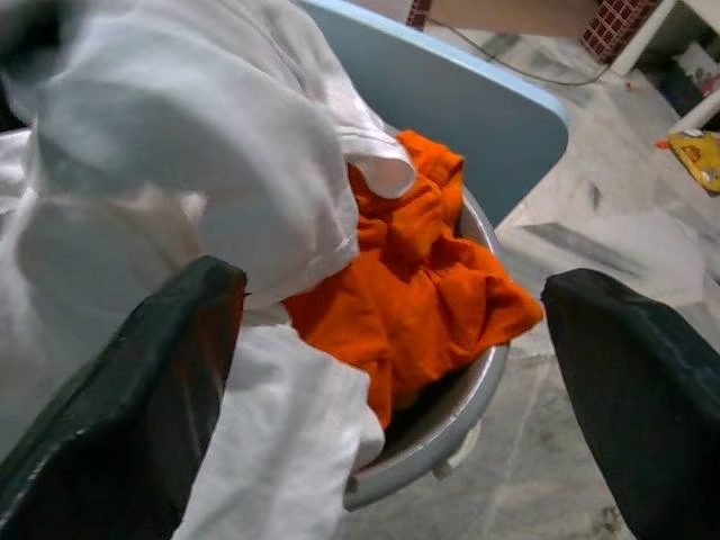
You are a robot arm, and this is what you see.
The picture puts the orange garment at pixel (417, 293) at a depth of 31 centimeters.
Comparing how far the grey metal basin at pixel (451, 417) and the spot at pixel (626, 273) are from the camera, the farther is the spot at pixel (626, 273).
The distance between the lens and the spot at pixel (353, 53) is 39 centimeters.
